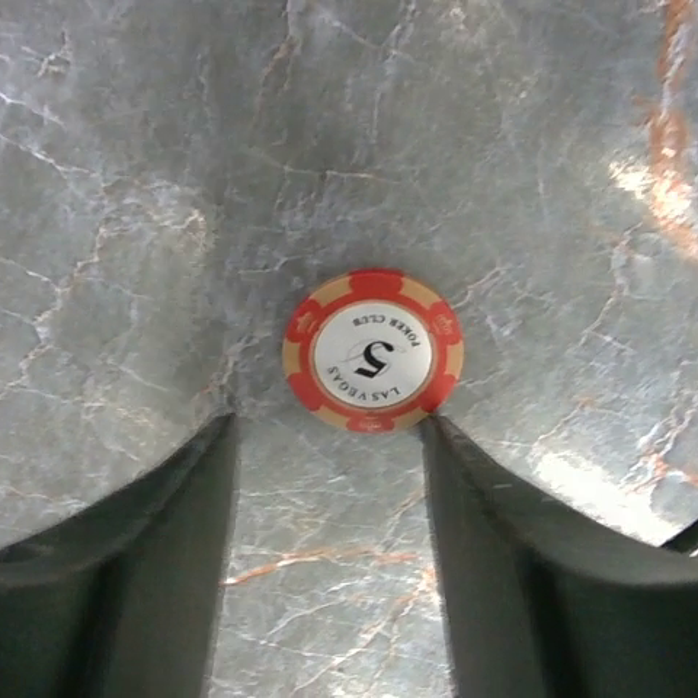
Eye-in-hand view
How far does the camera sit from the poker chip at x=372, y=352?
0.140 m or so.
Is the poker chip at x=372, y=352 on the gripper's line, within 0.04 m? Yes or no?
Yes
